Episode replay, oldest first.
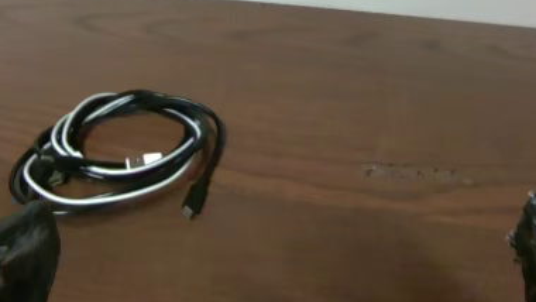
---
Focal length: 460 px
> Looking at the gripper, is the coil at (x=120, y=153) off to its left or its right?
Left.
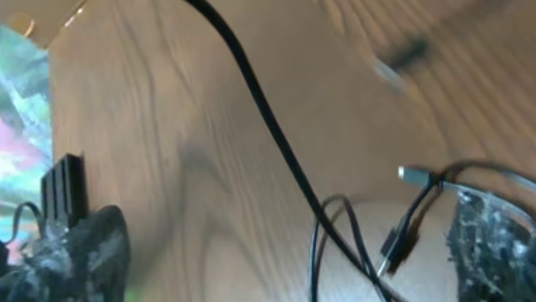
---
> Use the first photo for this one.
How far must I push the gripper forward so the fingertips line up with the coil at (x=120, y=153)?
Around 22.9 centimetres.
